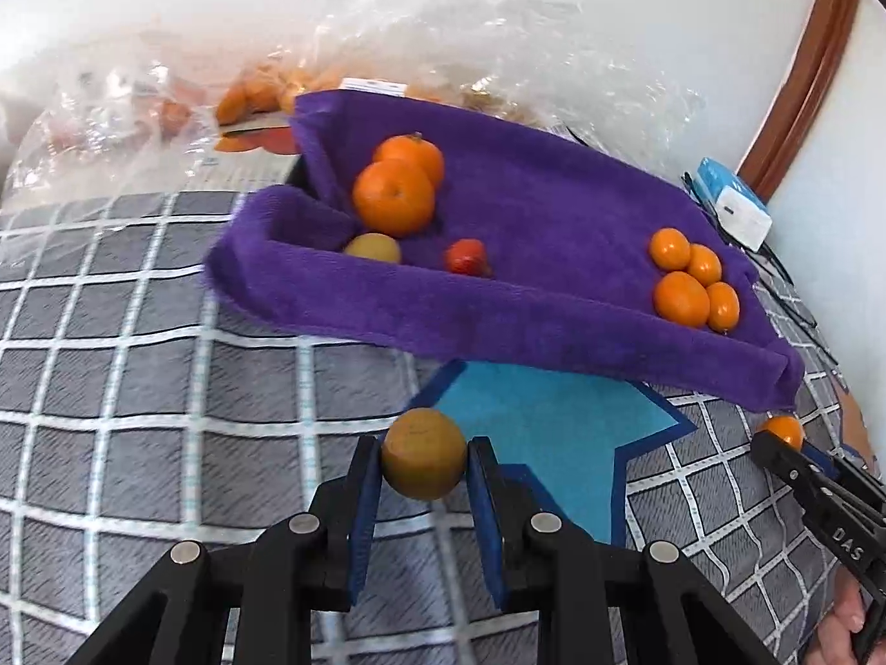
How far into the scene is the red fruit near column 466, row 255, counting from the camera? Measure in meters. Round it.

0.18 meters

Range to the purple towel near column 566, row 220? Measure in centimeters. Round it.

25 centimeters

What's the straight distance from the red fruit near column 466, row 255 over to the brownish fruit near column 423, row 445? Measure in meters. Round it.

0.10 meters

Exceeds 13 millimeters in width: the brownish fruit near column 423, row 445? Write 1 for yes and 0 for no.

1

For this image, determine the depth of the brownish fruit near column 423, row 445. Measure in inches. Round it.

4 inches

